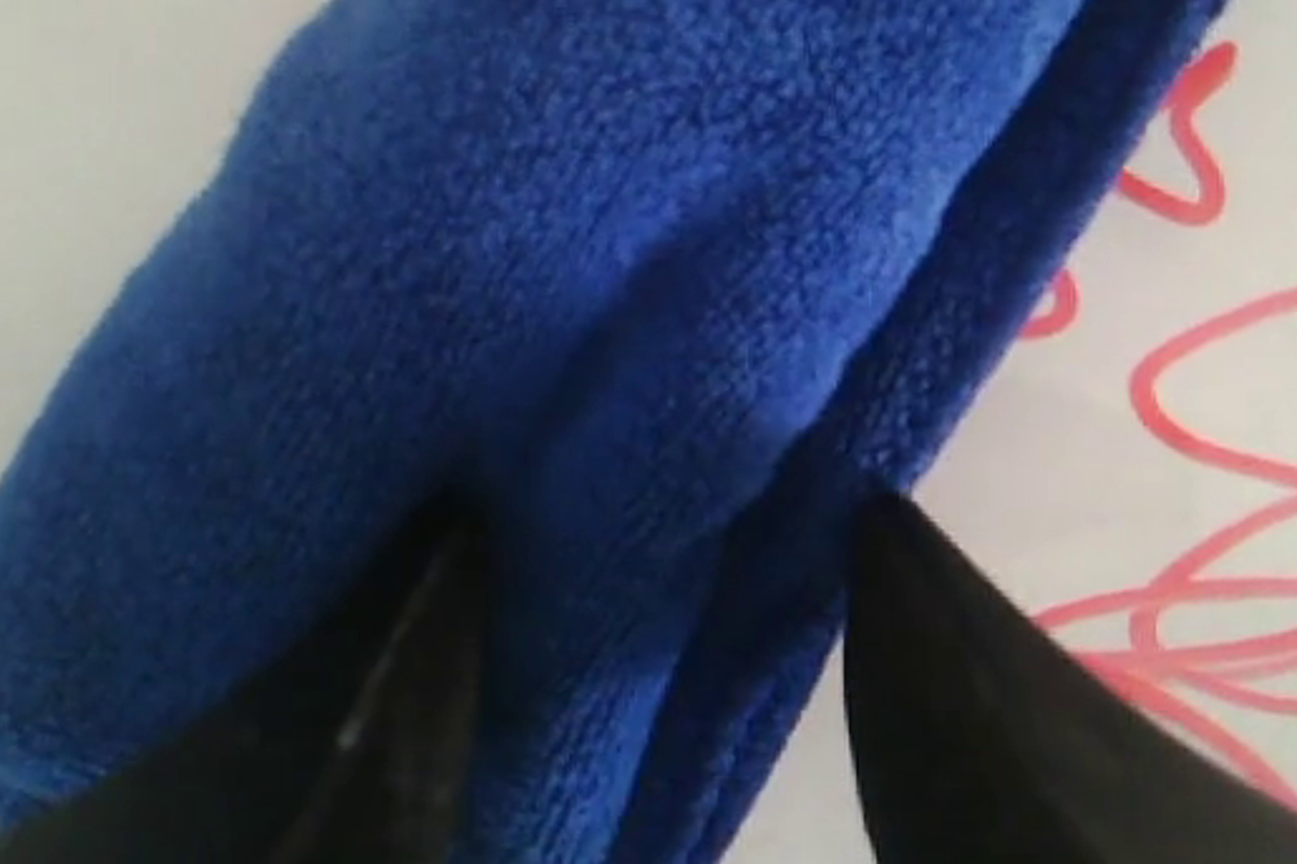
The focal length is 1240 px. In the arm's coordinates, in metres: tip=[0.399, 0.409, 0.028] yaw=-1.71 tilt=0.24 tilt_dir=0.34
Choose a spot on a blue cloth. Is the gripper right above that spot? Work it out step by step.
Blue cloth: pixel (739, 61)
Spot straight below the gripper: (670, 584)
Error right in the image ≈ 0.006 m
Error up in the image ≈ 0.050 m
Image right, in the arm's axes = (cos(yaw), sin(yaw)) = (cos(-1.71), sin(-1.71)) = (-0.139, -0.990)
Image up, in the arm's axes = (-sin(yaw), cos(yaw)) = (0.990, -0.139)
Move = error right · image right + error up · image up = 0.006 · (-0.139, -0.990) + 0.050 · (0.990, -0.139) = (0.049, -0.013) m
New position = tip + move = (0.399, 0.409) + (0.049, -0.013) = (0.448, 0.396) m
Distance to move = √(0.049² + (-0.013)²) = 0.051 m
Lined up (within 0.02 m)? 0.051 ≥ 0.02, so no
